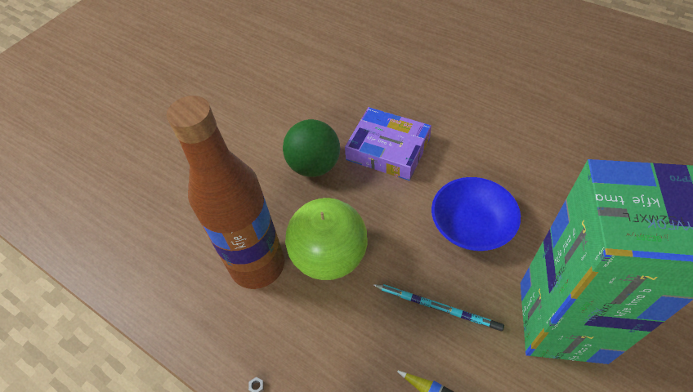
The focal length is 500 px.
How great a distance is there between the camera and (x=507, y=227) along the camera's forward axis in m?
0.53

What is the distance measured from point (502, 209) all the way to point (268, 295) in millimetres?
267

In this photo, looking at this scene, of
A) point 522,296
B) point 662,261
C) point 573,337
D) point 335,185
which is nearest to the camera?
point 662,261

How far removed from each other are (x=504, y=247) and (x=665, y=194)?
0.720 ft

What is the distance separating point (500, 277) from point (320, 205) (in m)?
0.20

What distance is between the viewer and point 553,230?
403 mm

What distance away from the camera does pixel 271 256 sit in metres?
0.49

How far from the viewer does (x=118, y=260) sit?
1.784ft

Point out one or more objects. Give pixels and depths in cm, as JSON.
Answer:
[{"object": "box", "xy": [611, 262], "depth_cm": 30.3}, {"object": "bottle", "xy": [226, 197], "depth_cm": 39.2}, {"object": "bowl", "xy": [476, 214], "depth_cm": 54.7}, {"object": "pen", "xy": [441, 307], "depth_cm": 48.5}]

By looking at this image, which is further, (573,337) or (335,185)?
(335,185)

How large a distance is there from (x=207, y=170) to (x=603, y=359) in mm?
381

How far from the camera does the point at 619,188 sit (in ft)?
1.06

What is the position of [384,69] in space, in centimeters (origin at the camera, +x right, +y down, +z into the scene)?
(5.3, -17.7, 69.4)

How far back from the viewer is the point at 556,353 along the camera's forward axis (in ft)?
1.46

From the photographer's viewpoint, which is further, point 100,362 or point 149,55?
point 100,362

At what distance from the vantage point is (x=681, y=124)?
23.92 inches

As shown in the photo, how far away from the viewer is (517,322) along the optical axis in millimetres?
480

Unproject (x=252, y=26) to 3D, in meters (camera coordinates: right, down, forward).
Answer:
(-0.145, -0.263, 0.767)
